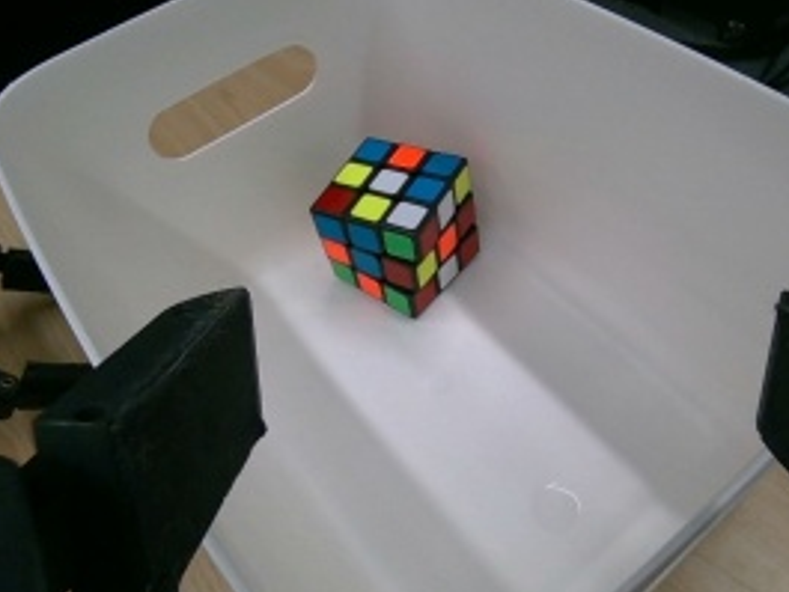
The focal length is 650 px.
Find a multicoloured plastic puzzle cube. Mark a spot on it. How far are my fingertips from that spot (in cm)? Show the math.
Where the fingertips would meet: pixel (508, 340), depth ~ 11.2 cm
Multicoloured plastic puzzle cube: pixel (394, 206), depth ~ 29.3 cm
Forward = object depth - fingertip depth = 29.3 - 11.2 = 18.1 cm
Right of the fingertips ~ -3.7 cm
Down from the fingertips ~ -5.0 cm
Total distance = sqrt(forward**2 + right**2 + down**2) = sqrt(18.1**2 + (-3.7)**2 + (-5.0)**2) = 19.1 cm
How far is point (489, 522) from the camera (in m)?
0.263
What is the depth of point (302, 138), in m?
0.326
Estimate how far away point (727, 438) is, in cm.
27.1
